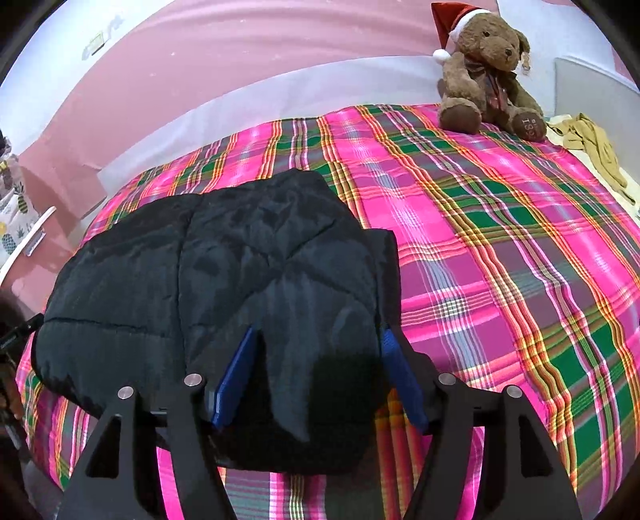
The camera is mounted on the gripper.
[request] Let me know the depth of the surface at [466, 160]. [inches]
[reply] 14.2
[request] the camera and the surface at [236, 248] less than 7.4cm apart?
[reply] no
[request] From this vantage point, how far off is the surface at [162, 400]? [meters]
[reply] 0.060
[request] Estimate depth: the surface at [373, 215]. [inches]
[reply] 11.6
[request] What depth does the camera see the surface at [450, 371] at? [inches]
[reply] 5.9
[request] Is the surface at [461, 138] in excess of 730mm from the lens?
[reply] no
